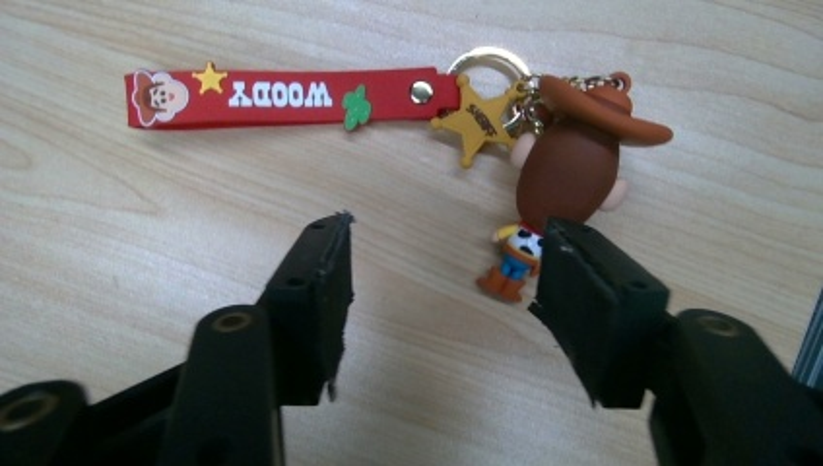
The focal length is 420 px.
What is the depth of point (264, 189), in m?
0.15
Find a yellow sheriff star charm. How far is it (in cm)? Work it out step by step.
Pixel: (476, 121)
Edges: (464, 167), (480, 97)
Apparent size = sqrt((480 - 464)^2 + (167 - 97)^2) = 72 px
Real size ≈ 2.3 cm
Depth = focal length * real size / apparent size = 420 * 2.3 / 72 = 13.4 cm
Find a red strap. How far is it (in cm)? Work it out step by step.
Pixel: (198, 99)
Edges: (127, 97), (459, 93)
Apparent size = sqrt((459 - 127)^2 + (97 - 93)^2) = 332 px
Real size ≈ 10.5 cm
Depth = focal length * real size / apparent size = 420 * 10.5 / 332 = 13.3 cm
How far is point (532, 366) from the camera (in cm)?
14.6
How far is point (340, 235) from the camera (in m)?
0.09
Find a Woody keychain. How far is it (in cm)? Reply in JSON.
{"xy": [561, 121], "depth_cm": 12.3}
